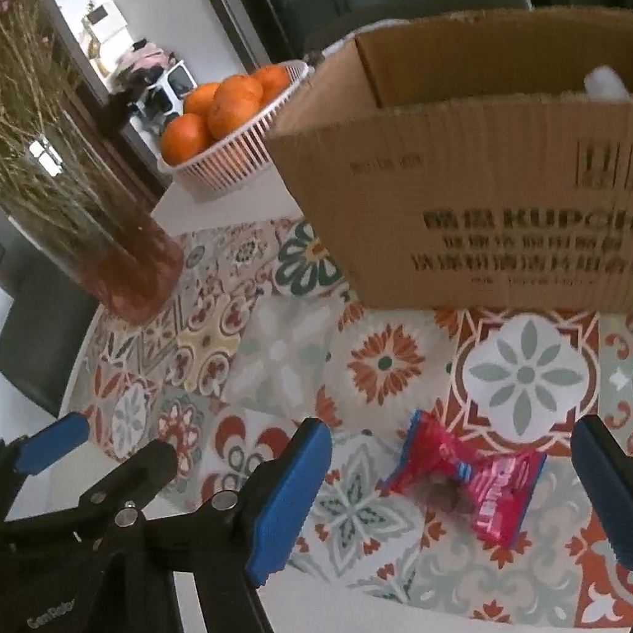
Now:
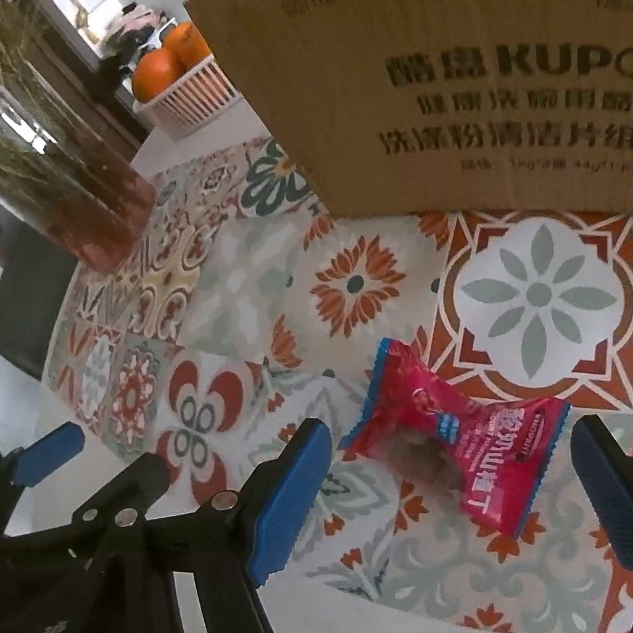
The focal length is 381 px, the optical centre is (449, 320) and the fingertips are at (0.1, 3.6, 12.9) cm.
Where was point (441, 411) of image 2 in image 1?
[458, 459]
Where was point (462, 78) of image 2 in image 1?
[477, 228]
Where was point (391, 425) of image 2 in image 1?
[419, 471]
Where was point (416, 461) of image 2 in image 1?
[438, 496]
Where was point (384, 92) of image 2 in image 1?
[419, 231]
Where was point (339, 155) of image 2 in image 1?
[377, 266]
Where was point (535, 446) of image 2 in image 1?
[523, 483]
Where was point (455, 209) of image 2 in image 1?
[463, 306]
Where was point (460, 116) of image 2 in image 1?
[473, 250]
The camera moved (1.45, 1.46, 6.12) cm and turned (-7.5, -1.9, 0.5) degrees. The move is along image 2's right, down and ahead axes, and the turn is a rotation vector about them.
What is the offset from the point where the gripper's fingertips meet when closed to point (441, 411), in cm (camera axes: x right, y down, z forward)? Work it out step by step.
In image 1: (458, 459)
Lens distortion: small
Without the rotation = (458, 459) rotated by (7.5, 1.9, -0.5) degrees = (471, 405)
Shift in x = 471 − 441 = 30 px
Pixels from centre = 471 − 449 = 22 px
Depth = (focal length × move right − pixels from centre × move ahead) / shift = (381 × 1.45 − 22 × 6.12) / 30 = (552.45 − 134.64) / 30 = 417.81 / 30 = 13.9 cm
Right of the camera = (x − centre x) × depth / focal length = (441 − 449) × 13.9 / 381 = -0.3 cm
Down from the camera = (y − centre y) × depth / focal length = (411 − 320) × 13.9 / 381 = 3.3 cm
Offset = (right, down, depth) − fingertips = (-0.3, 3.3, 13.9) − (0.1, 3.6, 12.9) = (-0.4, -0.3, 1.0) cm
Between the fingers? maybe
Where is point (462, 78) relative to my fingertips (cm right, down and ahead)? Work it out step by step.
In image 1: (477, 228)
Lens distortion: too large to triangulate
Depth by eye ≈ 11.1 cm
Right of the camera ≈ 0.4 cm
Down from the camera ≈ -8.2 cm
Offset = (right, down, depth) − fingertips = (0.4, -8.2, 11.1) − (0.1, 3.6, 12.9) = (0.3, -11.8, -1.8) cm
Between the fingers? no
